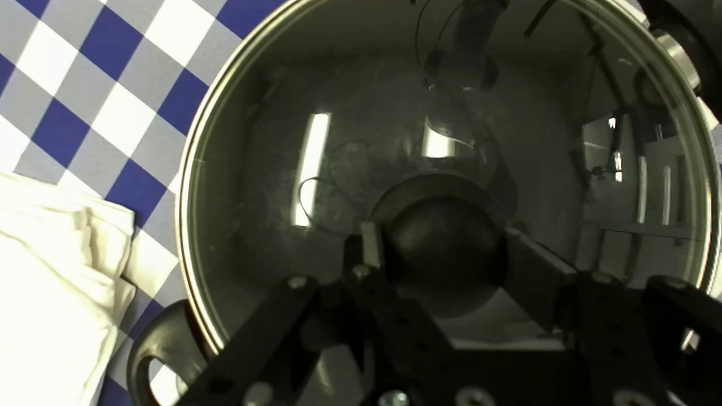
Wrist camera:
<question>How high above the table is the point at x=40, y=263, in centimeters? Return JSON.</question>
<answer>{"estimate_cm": 3.6}</answer>
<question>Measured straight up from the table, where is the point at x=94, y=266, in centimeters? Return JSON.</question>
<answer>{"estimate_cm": 1.5}</answer>
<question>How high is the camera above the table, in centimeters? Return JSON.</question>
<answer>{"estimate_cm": 30.8}</answer>
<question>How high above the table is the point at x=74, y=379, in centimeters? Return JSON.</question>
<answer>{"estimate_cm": 3.2}</answer>
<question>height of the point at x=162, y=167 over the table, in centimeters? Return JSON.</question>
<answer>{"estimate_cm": 0.0}</answer>
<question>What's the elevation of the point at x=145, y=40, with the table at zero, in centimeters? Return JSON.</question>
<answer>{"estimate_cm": 0.0}</answer>
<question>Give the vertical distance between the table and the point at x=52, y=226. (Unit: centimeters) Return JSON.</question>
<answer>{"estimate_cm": 2.8}</answer>
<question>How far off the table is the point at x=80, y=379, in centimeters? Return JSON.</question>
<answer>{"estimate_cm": 3.2}</answer>
